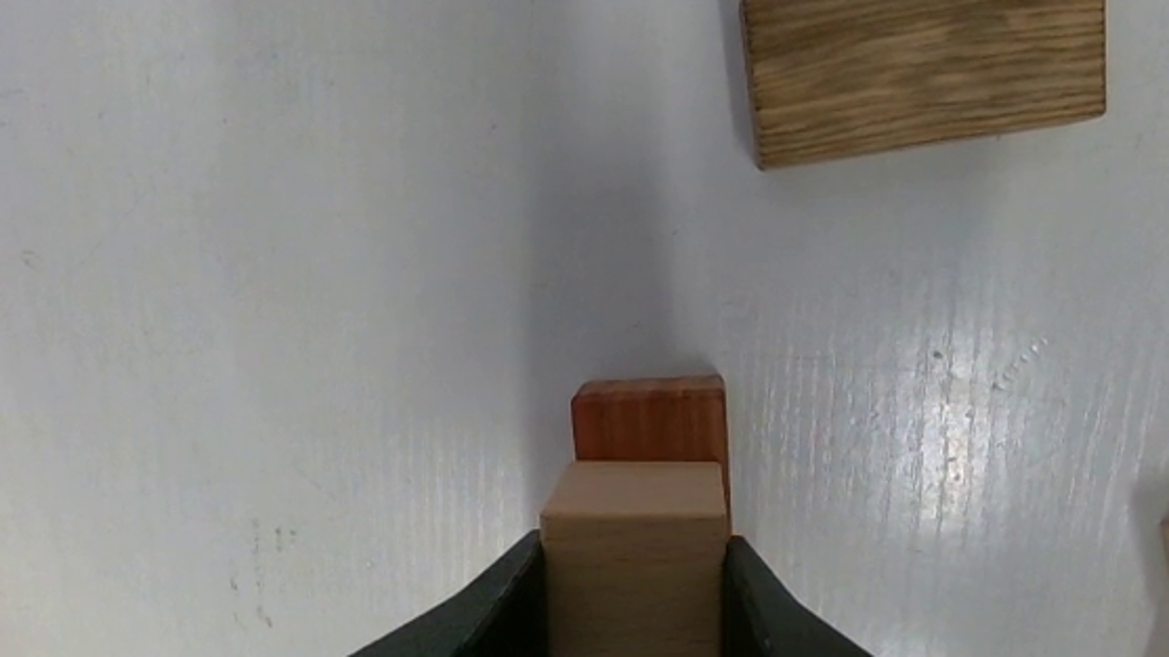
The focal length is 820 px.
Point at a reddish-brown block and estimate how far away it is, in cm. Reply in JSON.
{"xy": [653, 416], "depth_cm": 15.6}
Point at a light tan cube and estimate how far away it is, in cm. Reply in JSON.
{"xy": [634, 553], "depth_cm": 13.0}
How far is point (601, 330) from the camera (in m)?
0.166
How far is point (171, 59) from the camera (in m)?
0.155
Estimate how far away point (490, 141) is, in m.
0.156
